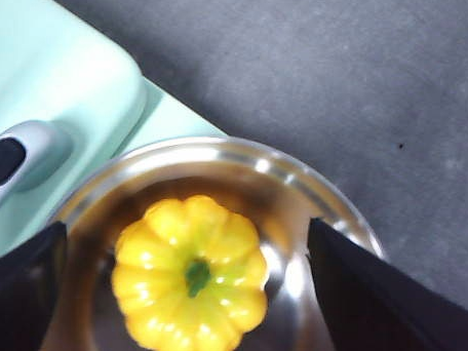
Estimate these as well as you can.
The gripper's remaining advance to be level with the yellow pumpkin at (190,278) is 7.1 centimetres.
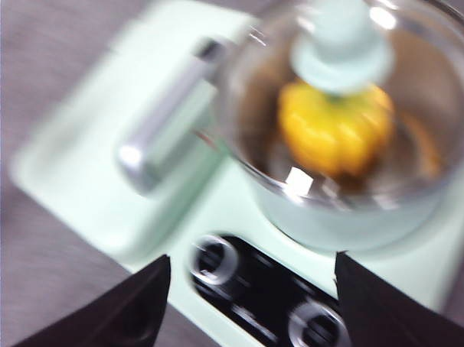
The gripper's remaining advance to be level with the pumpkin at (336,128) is 13.0 centimetres.
